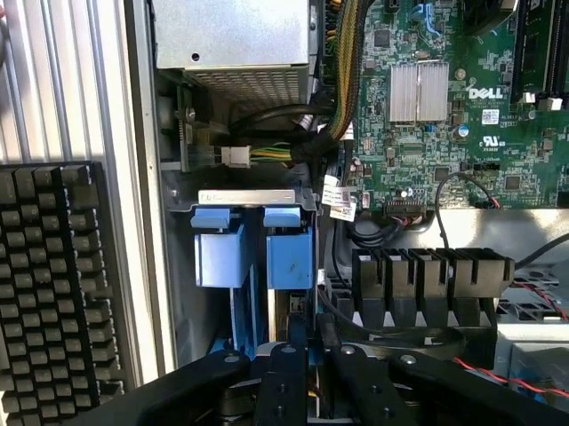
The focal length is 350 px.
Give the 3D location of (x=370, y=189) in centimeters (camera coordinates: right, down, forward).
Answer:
(7.2, -2.3, 29.4)

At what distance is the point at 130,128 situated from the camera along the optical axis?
1.045ft

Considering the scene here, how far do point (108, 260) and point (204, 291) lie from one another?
0.15 meters

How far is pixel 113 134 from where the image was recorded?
320 mm

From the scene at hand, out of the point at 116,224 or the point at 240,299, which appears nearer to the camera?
the point at 240,299

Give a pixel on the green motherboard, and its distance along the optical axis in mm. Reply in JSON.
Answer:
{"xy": [444, 98], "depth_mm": 268}

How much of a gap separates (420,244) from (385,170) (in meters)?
0.08

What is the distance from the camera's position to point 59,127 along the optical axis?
0.32 meters

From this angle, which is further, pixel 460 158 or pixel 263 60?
pixel 460 158

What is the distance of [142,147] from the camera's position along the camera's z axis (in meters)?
0.14

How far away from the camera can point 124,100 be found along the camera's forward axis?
0.31m

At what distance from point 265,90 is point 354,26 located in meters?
0.06

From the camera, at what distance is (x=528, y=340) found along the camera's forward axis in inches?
8.88

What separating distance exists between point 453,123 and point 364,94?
2.98 inches

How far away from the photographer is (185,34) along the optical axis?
14.0 cm

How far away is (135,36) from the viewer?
0.14 metres

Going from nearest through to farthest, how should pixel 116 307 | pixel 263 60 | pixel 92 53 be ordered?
pixel 263 60
pixel 92 53
pixel 116 307

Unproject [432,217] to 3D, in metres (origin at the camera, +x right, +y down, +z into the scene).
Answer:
(0.129, 0.001, 0.304)
